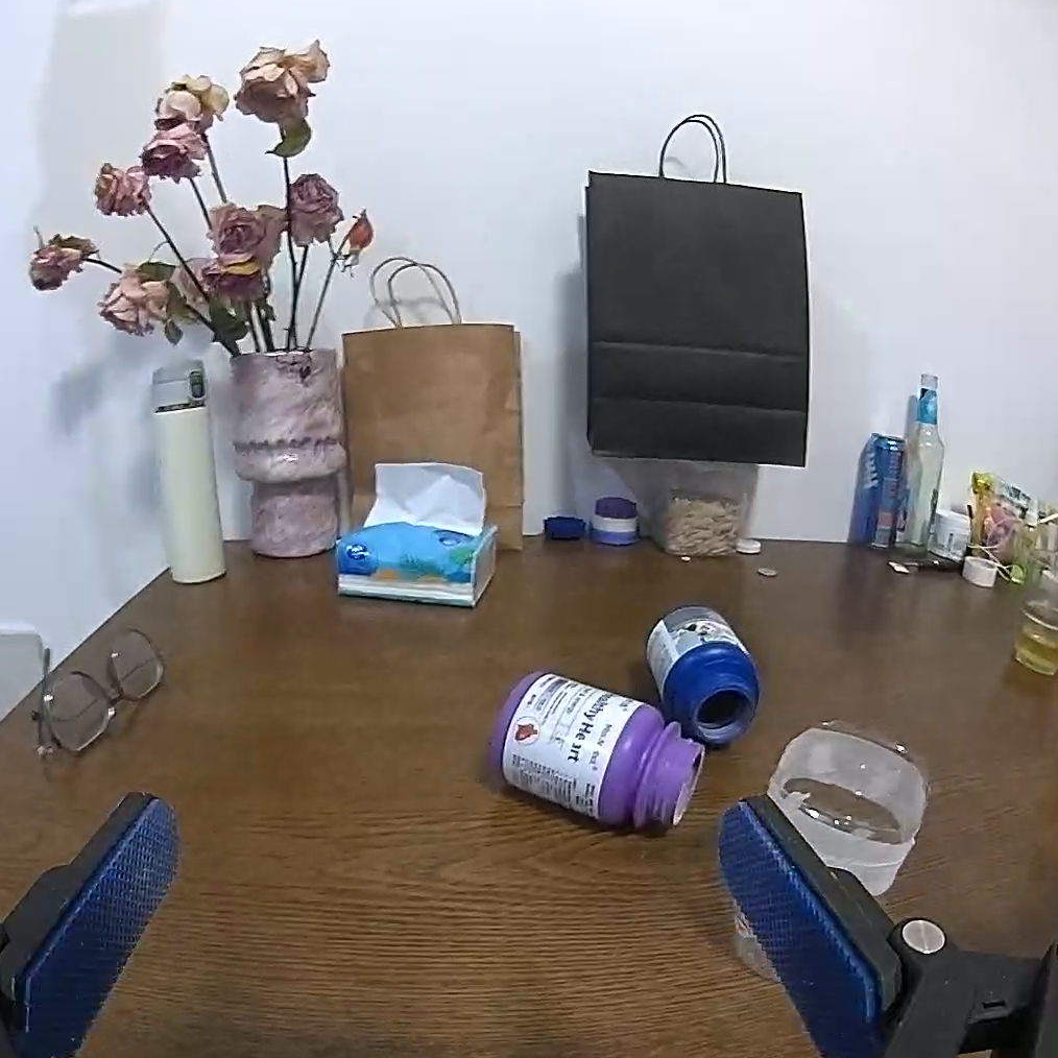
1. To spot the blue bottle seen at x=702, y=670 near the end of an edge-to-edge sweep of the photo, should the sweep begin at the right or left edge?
left
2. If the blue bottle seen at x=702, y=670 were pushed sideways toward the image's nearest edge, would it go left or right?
right
